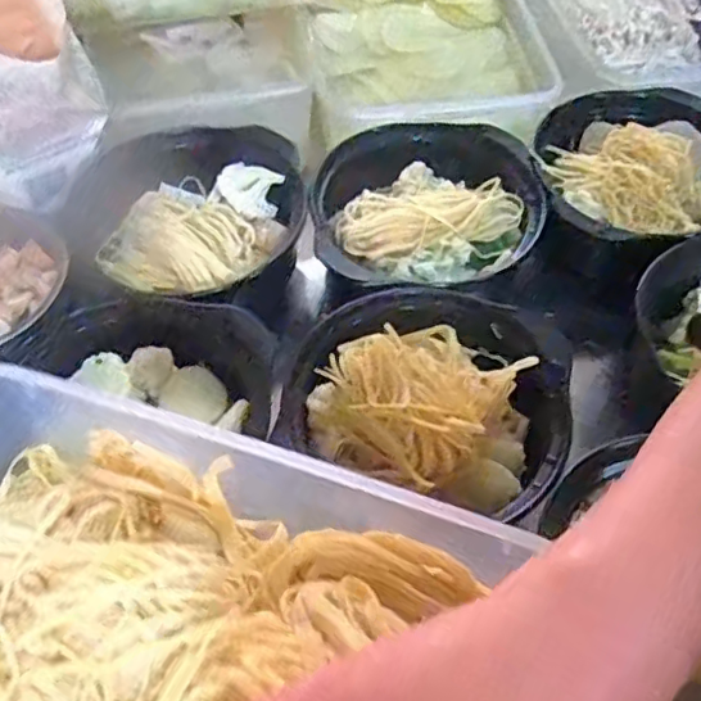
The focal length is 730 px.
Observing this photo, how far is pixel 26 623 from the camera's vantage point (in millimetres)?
278

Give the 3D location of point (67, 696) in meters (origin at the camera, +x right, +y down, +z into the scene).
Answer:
(-0.103, 0.126, 0.267)

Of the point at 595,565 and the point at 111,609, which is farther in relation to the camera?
the point at 111,609

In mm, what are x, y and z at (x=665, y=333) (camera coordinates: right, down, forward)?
(246, -14, 573)

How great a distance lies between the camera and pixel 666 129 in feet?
2.023

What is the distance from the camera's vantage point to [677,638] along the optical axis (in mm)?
208

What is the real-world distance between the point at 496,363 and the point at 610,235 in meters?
0.141

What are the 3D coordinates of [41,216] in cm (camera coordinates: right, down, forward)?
(-23.2, -10.1, 55.2)

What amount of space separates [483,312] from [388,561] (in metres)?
0.260

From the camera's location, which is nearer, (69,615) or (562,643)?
(562,643)

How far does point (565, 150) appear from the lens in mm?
619

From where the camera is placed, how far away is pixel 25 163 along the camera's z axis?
52.6 cm

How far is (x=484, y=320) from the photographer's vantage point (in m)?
0.522

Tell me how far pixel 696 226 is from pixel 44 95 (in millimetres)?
486

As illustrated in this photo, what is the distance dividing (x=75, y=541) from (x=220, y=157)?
1.305 feet

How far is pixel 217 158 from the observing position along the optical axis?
0.622m

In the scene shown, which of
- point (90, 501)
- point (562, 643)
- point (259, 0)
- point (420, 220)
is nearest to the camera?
point (562, 643)

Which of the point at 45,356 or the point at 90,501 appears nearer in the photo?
the point at 90,501

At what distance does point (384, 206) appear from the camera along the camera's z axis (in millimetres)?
559

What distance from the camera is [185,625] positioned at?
287mm

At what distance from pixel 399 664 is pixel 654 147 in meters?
0.523

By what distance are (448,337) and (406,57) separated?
353 mm

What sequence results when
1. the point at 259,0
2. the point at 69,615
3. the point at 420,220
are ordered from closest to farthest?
the point at 69,615, the point at 420,220, the point at 259,0
